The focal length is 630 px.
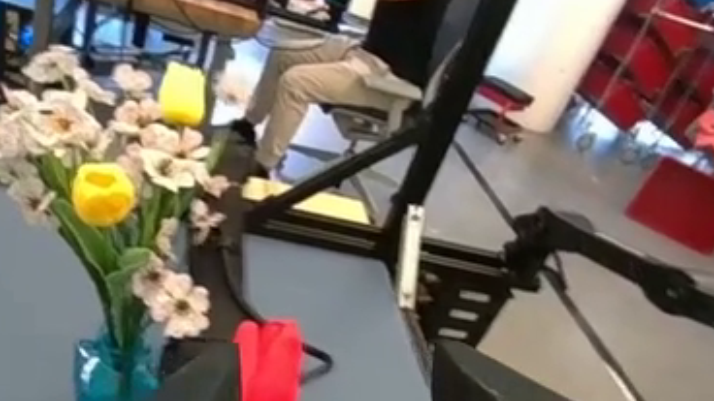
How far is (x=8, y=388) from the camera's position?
0.535 meters

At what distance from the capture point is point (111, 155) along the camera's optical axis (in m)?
0.371

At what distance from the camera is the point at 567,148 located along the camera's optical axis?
509.0 cm

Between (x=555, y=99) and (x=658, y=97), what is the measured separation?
70.0cm

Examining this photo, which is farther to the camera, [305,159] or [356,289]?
[305,159]

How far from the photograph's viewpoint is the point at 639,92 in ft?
15.681

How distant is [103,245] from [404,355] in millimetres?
519

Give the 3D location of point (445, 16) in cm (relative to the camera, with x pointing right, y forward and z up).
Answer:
(30.7, 238.8, 65.6)

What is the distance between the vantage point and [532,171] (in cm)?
437.2

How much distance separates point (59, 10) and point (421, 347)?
5.822 ft

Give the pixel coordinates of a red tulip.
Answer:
(268, 374)

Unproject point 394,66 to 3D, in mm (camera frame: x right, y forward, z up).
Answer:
(134, 2483, 502)

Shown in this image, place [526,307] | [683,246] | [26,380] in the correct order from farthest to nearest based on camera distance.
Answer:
[683,246] → [526,307] → [26,380]

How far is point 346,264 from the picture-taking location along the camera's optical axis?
948 mm

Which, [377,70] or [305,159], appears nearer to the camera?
[377,70]

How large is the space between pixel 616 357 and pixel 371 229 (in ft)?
6.863

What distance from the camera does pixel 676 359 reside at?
9.534ft

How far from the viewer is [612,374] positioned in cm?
260.0
